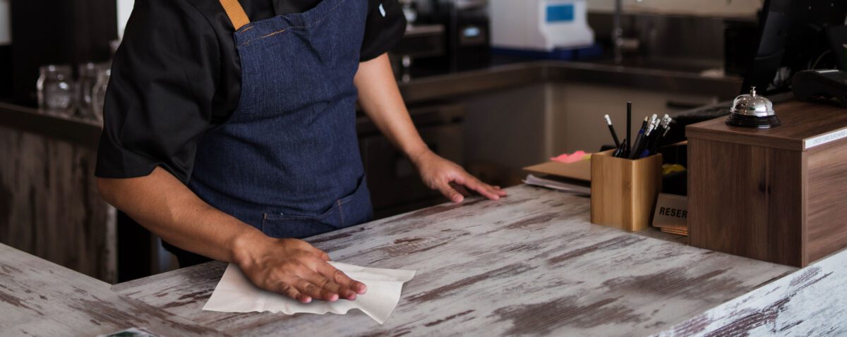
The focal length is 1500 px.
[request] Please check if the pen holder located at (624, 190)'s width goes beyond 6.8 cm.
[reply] yes
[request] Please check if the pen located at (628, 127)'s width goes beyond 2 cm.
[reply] no
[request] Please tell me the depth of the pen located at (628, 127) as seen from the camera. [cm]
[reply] 239.9 cm
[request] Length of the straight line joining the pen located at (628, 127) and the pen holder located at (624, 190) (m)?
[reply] 0.109 m
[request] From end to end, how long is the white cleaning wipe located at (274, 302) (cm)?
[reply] 26.2 cm
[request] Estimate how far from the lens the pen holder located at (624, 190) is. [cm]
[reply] 235.9 cm
